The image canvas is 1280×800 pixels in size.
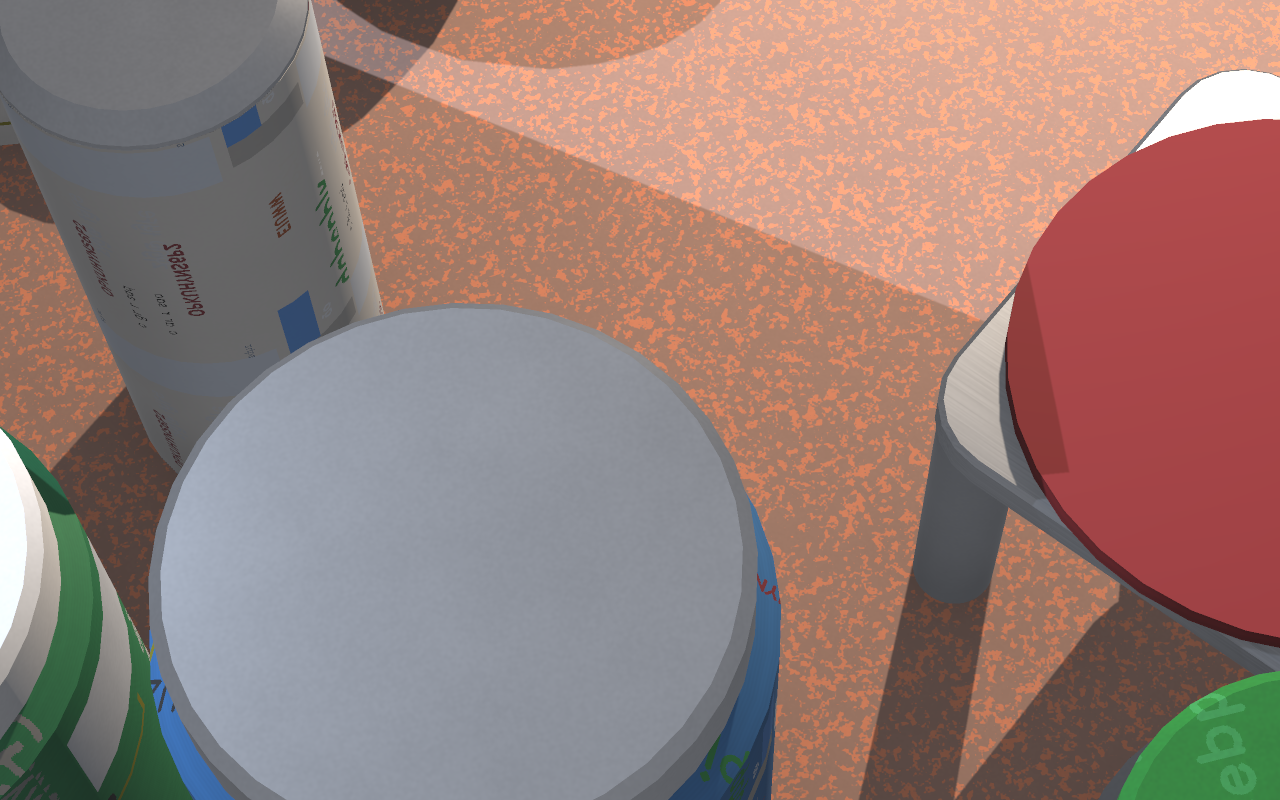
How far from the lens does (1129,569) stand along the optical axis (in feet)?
1.344

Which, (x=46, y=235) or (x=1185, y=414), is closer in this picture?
(x=1185, y=414)

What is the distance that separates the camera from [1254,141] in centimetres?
44.9

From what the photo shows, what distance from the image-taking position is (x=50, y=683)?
0.373 metres

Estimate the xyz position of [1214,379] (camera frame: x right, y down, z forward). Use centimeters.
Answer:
(10.0, -0.4, 42.6)

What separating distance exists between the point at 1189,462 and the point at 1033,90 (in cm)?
14.7

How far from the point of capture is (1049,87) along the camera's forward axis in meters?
0.543

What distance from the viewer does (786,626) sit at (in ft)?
1.586

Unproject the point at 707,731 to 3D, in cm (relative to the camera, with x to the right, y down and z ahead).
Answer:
(0.9, 4.3, 31.7)

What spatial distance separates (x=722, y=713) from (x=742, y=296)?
21.0cm

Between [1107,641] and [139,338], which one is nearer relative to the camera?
[139,338]

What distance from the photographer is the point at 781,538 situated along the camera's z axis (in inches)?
19.40

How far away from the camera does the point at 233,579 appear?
32.3 cm

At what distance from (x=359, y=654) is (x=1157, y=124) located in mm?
210

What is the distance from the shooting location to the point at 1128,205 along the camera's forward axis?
1.455 ft

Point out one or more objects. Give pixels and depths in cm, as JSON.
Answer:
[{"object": "can", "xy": [191, 188], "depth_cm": 39.7}]

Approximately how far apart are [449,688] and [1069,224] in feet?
0.579

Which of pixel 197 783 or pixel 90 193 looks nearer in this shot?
pixel 197 783
